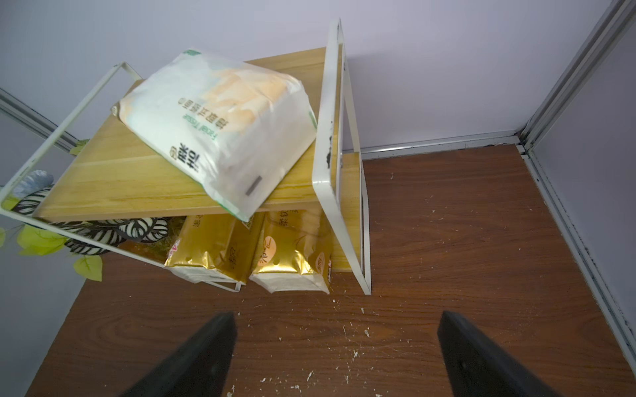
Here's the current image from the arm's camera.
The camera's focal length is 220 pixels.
width of the white pack at 219,113 (cm) = 7.6
length of the white pack at 219,113 (cm) = 11.8
camera depth of the white pack at 219,113 (cm) = 12.4
